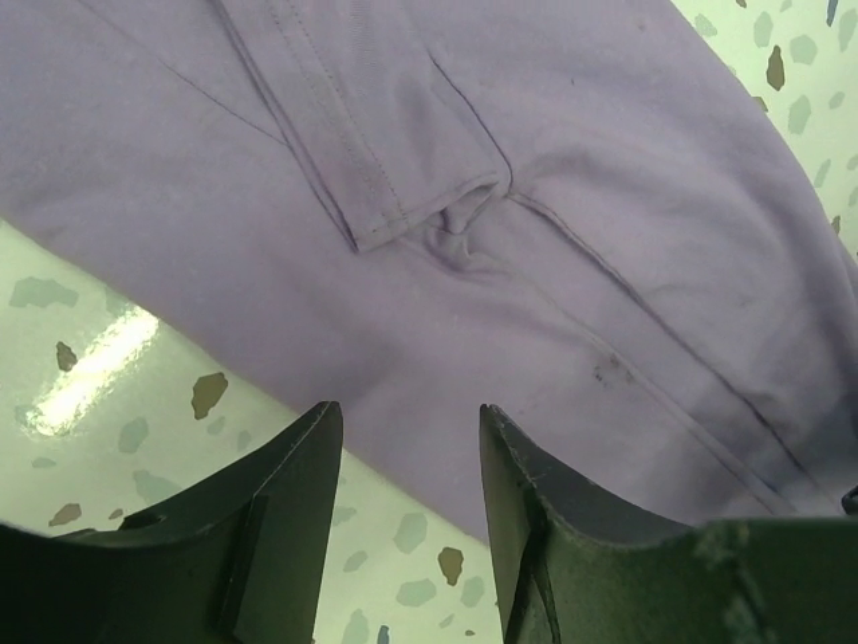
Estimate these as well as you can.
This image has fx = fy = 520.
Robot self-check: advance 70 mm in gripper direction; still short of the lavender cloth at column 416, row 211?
yep
